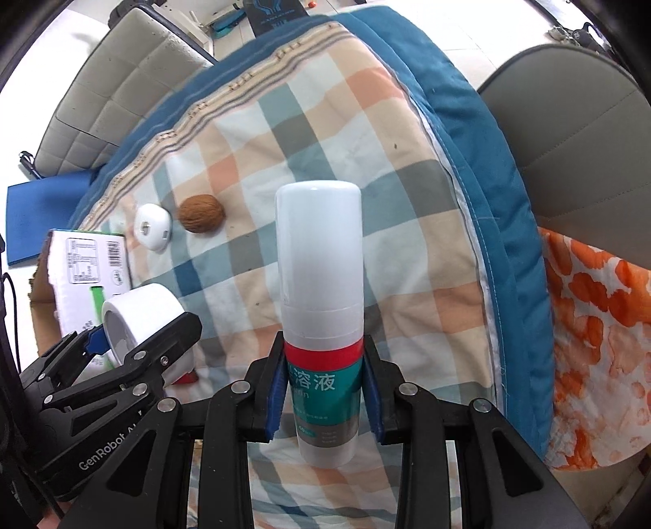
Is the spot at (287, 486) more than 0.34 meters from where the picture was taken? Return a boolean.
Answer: false
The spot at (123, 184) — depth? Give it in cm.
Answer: about 22.9 centimeters
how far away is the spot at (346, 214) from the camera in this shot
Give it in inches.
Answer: about 3.2 inches
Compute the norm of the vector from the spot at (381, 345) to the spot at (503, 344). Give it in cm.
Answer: about 8.5 centimeters
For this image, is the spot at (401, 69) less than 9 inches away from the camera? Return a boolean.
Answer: true
